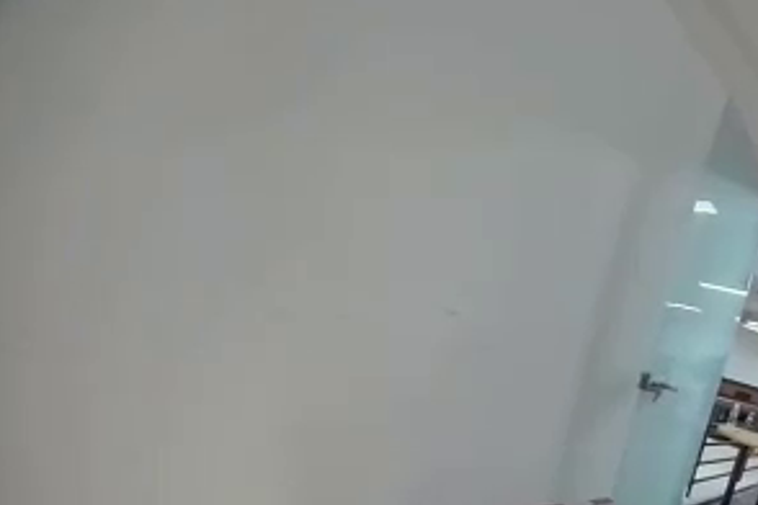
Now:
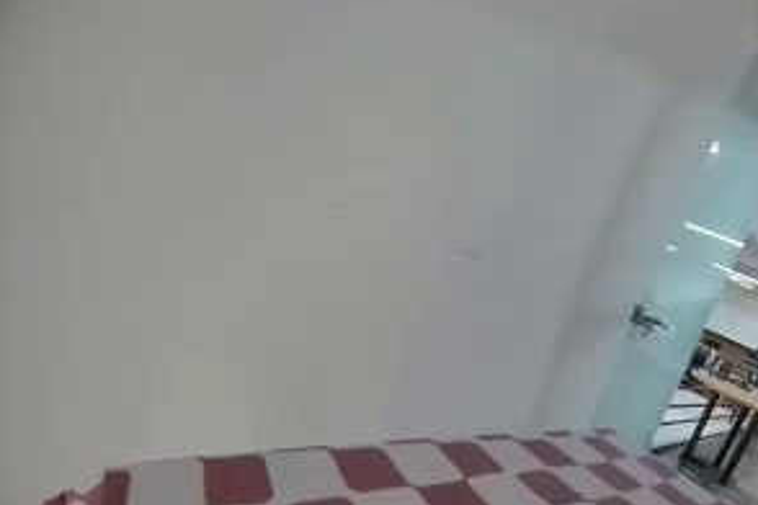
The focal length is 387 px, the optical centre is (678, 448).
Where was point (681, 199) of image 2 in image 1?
[675, 264]
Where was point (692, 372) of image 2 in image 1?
[717, 427]
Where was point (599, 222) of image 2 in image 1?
[596, 300]
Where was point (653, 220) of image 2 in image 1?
[649, 288]
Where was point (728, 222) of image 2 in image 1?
[730, 278]
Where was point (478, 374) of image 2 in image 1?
[497, 454]
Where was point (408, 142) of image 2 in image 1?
[405, 255]
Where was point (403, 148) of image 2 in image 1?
[401, 261]
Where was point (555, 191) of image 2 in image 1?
[549, 279]
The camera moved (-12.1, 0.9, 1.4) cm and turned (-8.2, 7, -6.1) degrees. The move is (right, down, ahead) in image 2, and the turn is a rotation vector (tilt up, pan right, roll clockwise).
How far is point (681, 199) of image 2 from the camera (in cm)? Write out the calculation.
In image 1: (675, 264)
Lens distortion: too large to triangulate
Depth by eye ≈ 153.1 cm
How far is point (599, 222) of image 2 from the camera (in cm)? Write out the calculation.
In image 1: (596, 300)
Lens distortion: too large to triangulate
Depth by eye ≈ 124.2 cm
